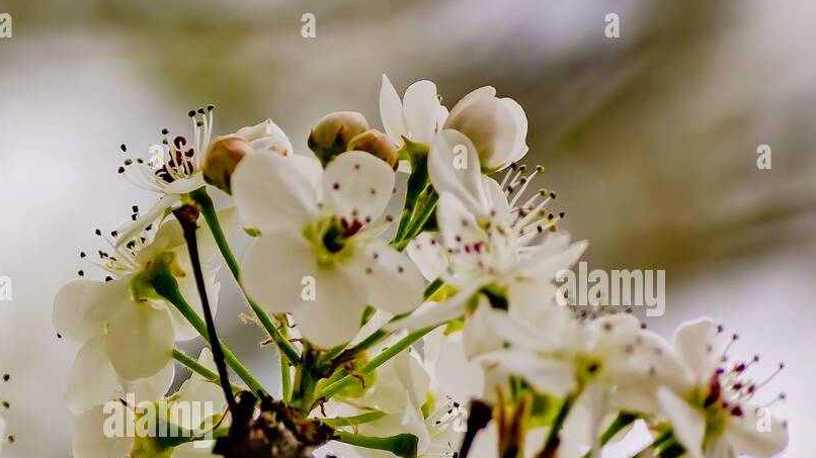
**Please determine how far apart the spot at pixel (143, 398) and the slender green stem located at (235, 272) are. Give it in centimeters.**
2.1

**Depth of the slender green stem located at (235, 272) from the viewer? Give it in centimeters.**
19.4

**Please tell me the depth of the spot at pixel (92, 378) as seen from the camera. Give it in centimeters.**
20.4

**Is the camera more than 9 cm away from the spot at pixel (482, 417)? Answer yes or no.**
Yes.

